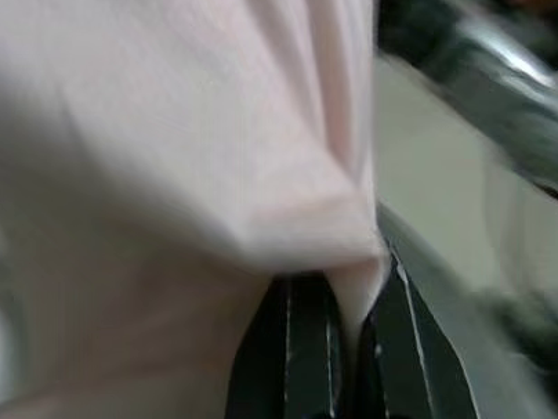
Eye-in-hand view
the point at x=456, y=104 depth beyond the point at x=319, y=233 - 0.26 metres
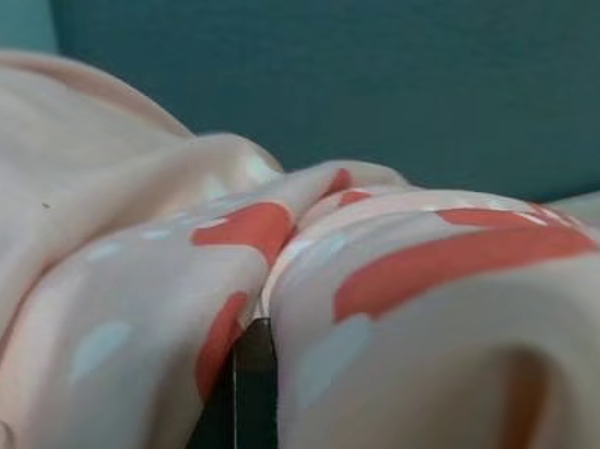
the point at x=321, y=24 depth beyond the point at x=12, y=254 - 0.37 metres
